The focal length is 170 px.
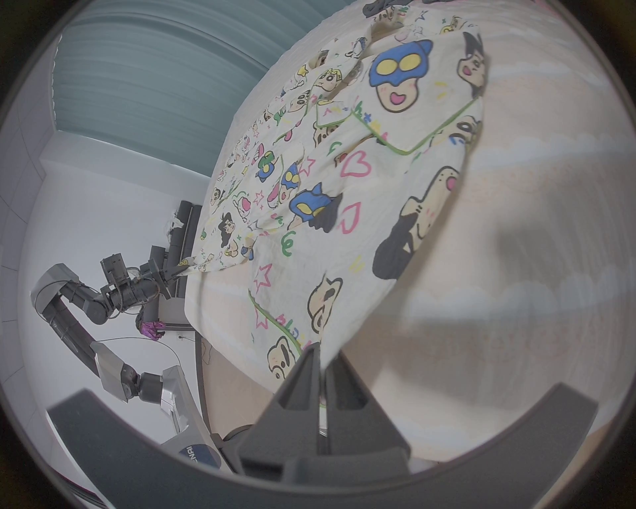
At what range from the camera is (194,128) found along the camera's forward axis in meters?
1.30

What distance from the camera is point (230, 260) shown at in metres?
0.25

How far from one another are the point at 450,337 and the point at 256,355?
0.19 m

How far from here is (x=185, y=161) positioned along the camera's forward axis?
5.563ft

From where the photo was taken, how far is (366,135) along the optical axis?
0.362 ft

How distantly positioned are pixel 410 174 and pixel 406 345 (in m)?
0.09

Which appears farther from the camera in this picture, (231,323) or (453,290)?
(231,323)

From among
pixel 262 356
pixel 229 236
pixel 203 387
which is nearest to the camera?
pixel 262 356

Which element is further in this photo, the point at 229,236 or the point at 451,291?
the point at 229,236

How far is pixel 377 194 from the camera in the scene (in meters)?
0.10

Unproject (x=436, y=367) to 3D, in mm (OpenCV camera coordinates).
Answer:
(61, 58, 67)

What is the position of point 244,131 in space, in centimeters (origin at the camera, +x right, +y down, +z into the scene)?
(-25.7, -43.1, 49.2)

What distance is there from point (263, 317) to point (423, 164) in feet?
0.59

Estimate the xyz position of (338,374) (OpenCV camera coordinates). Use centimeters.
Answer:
(0.9, 4.9, 6.1)

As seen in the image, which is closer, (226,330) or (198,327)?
(226,330)

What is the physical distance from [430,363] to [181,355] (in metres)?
2.89

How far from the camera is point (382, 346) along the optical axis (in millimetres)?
89

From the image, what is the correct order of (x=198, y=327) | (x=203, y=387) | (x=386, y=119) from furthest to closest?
1. (x=203, y=387)
2. (x=198, y=327)
3. (x=386, y=119)

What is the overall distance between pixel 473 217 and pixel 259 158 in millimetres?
304

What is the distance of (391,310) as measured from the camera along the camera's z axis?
0.09m

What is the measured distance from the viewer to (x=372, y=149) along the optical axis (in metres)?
0.11

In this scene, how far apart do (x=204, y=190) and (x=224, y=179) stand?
2137 millimetres

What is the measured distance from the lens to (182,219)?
177.7 centimetres
